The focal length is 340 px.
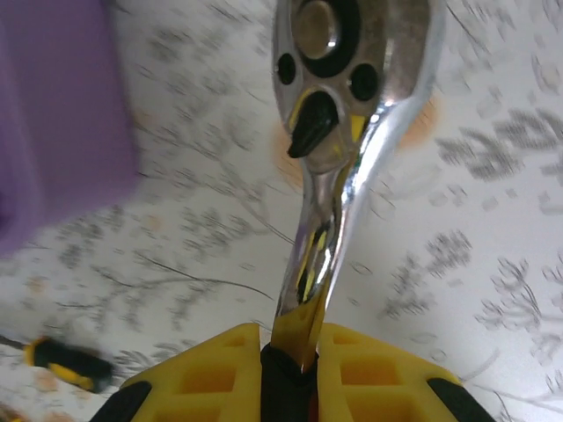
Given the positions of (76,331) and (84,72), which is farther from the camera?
(76,331)

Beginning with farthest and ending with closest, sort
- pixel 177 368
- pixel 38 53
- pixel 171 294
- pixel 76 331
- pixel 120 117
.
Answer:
1. pixel 76 331
2. pixel 171 294
3. pixel 120 117
4. pixel 38 53
5. pixel 177 368

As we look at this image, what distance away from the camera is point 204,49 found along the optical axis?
0.528ft

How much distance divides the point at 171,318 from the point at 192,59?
140mm

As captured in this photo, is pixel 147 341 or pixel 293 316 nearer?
pixel 293 316

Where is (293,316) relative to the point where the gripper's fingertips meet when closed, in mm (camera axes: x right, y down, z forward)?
(1, -13, -21)

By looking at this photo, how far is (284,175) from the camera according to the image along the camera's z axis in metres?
0.164

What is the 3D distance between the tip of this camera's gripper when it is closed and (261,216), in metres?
0.085

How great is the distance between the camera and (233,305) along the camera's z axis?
0.607 feet

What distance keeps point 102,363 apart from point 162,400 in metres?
0.184

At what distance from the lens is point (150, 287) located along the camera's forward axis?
19.5 centimetres

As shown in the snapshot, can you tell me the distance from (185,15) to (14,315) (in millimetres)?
217

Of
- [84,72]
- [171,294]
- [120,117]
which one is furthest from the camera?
[171,294]

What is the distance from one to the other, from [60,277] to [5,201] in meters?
0.115

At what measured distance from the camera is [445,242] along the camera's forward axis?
15.4 centimetres

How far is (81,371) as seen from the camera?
0.199 metres

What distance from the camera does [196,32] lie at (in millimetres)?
160

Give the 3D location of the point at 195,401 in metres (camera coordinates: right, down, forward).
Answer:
(-0.015, 0.033, 0.058)

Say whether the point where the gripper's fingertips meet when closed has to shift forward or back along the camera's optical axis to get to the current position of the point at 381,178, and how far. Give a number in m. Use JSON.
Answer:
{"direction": "forward", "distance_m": 0.061}

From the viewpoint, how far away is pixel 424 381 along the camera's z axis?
0.061 m

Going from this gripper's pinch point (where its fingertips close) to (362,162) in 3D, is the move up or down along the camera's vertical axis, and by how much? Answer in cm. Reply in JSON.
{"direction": "up", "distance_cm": 4.3}

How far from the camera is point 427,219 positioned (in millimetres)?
154

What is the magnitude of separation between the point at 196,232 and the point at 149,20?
0.107 metres

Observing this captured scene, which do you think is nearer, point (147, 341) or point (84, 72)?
point (84, 72)

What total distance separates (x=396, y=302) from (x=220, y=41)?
14.9cm

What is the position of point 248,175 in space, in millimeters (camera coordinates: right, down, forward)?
(-17, -17, 169)

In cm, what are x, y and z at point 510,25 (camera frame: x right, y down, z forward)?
(8.8, -7.2, 13.2)
